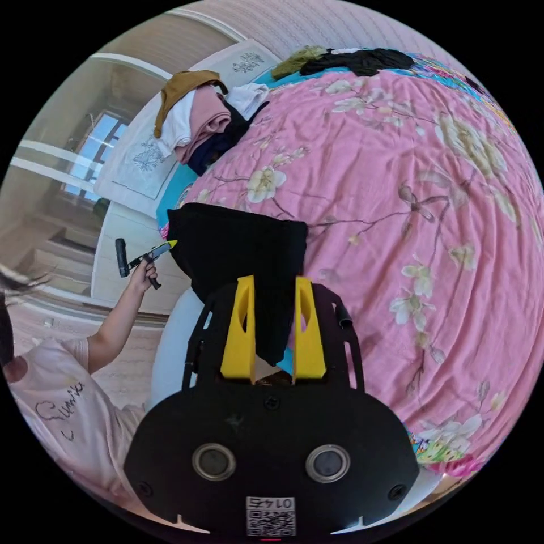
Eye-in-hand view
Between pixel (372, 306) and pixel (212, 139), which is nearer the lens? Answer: Pixel (372, 306).
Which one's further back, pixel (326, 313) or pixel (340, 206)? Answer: Pixel (340, 206).
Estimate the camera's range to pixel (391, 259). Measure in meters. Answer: 0.134 m.
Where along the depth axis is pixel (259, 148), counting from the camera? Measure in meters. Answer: 0.287 m.
